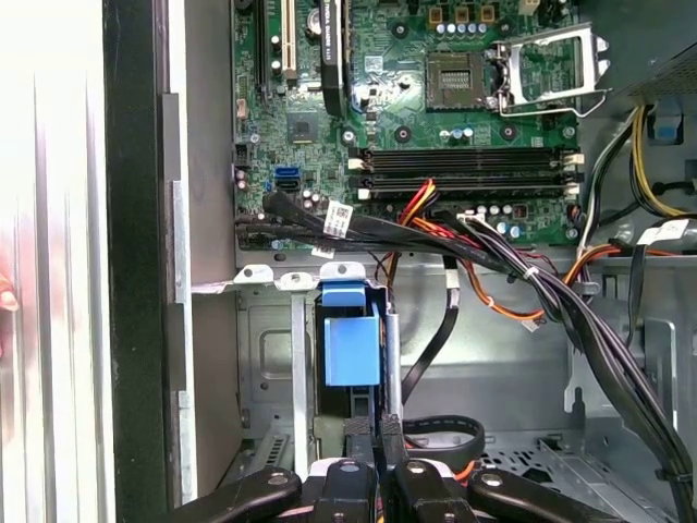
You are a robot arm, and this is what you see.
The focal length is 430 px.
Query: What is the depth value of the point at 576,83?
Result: Approximately 293 mm.
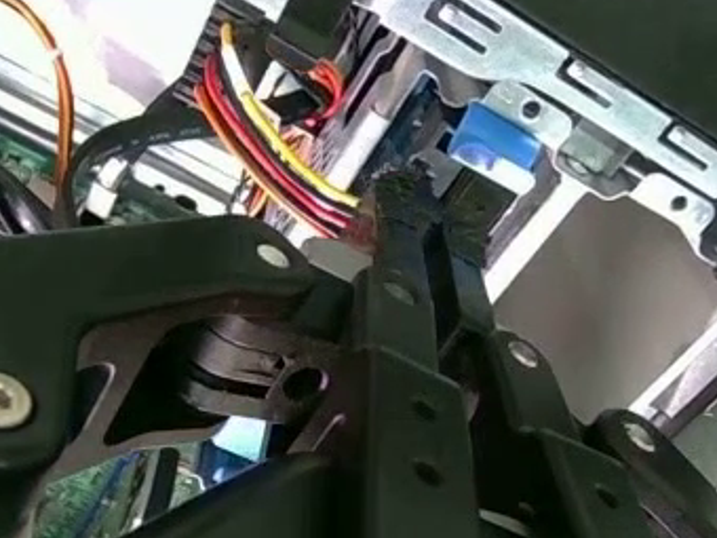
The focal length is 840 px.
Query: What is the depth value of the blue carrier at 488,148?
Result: Approximately 152 mm.
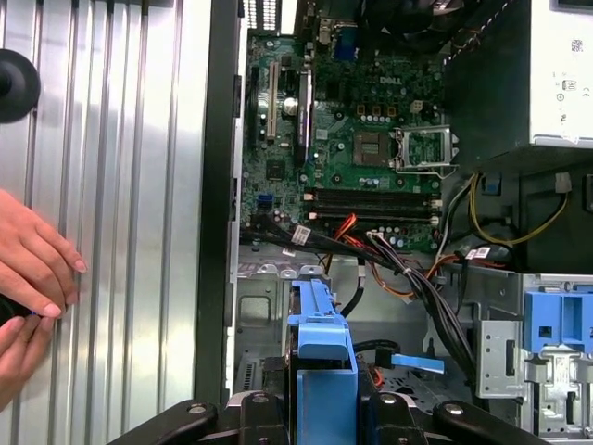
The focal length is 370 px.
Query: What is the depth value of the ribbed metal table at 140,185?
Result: Approximately 426 mm.
